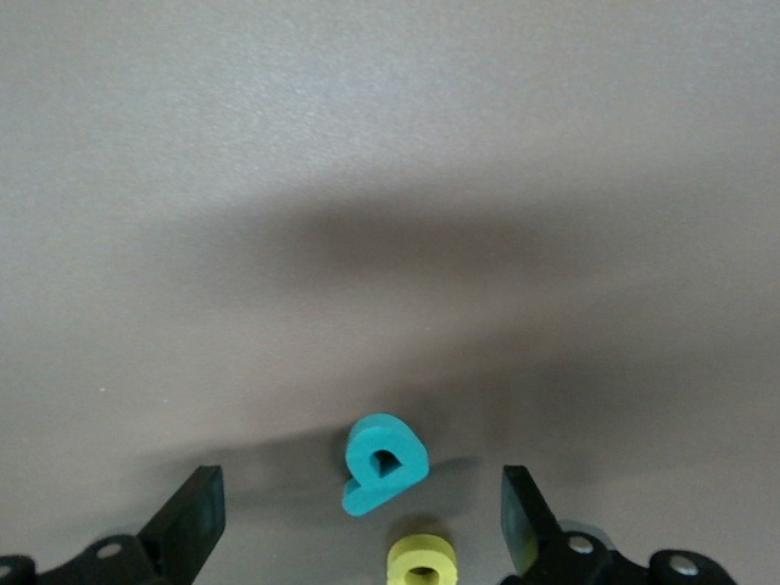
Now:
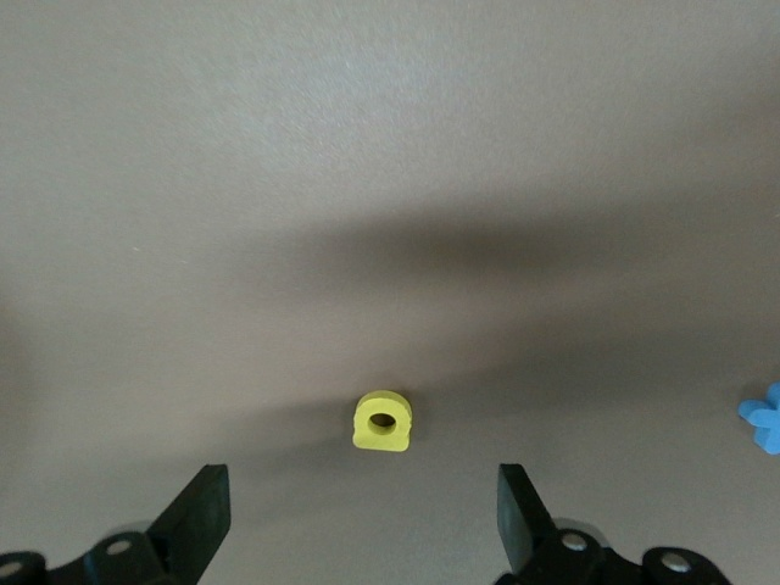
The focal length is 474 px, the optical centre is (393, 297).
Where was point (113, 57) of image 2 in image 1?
[59, 158]
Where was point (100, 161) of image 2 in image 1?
[49, 286]
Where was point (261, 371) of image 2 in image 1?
[268, 523]
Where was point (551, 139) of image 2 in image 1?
[621, 234]
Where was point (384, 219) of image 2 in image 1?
[416, 340]
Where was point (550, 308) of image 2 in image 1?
[621, 431]
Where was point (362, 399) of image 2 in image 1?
[395, 548]
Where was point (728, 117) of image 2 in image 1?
out of view
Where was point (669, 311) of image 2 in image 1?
[764, 425]
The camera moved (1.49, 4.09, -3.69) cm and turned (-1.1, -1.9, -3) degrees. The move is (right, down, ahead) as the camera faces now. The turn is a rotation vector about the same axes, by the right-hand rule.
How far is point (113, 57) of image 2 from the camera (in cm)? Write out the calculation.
In image 1: (59, 158)
Lens distortion: small
Without the rotation = (59, 158) rotated by (1.1, 1.9, 3) degrees = (88, 135)
Disparity in y = 135 - 57 = 78 px
Pixels from centre = 135 - 297 = -162 px
Depth = (focal length * move down - pixels from centre * move ahead) / disparity = (474 * 4.09 - (-162) * (-3.69)) / 78 = (1938.66 - 597.78) / 78 = 1340.88 / 78 = 17.2 cm
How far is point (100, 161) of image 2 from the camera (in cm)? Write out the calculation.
In image 1: (49, 286)
Lens distortion: small
Without the rotation = (49, 286) rotated by (1.1, 1.9, 3) degrees = (73, 260)
Disparity in y = 260 - 161 = 99 px
Pixels from centre = 260 - 297 = -37 px
Depth = (focal length * move down - pixels from centre * move ahead) / disparity = (474 * 4.09 - (-37) * (-3.69)) / 99 = (1938.66 - 136.53) / 99 = 1802.13 / 99 = 18.2 cm
